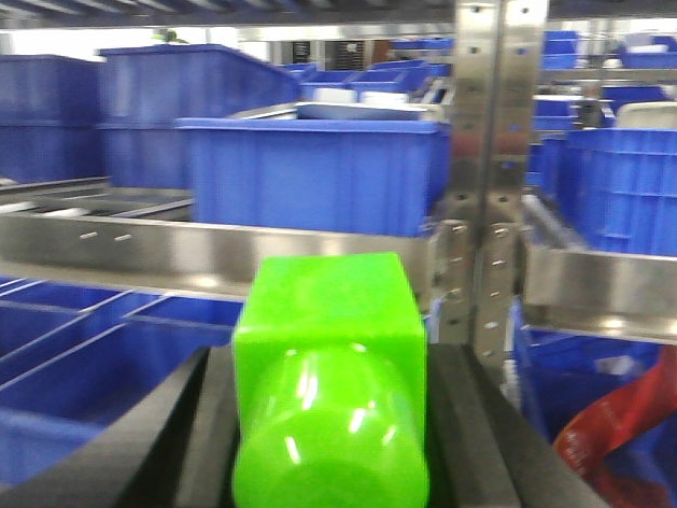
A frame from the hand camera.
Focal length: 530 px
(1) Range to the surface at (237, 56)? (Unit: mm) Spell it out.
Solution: one thousand seventy-nine millimetres
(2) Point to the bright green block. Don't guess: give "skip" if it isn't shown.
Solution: (332, 362)
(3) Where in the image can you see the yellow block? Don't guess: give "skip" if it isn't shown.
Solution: skip
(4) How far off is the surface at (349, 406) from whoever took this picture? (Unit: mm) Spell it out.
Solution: eighty-one millimetres
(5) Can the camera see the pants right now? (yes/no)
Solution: no
